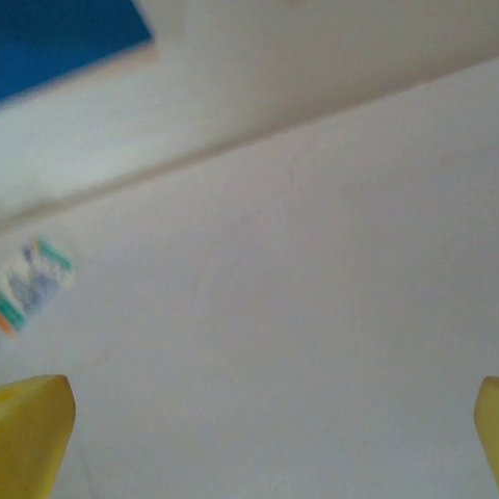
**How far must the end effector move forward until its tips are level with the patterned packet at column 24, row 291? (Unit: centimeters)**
About 27.9 centimeters.

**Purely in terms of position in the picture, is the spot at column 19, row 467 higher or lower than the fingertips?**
Lower.

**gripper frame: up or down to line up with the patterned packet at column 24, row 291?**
Down.

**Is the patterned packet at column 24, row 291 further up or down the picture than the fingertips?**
Up.

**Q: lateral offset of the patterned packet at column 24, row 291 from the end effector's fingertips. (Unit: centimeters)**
25.4 centimeters to the left.

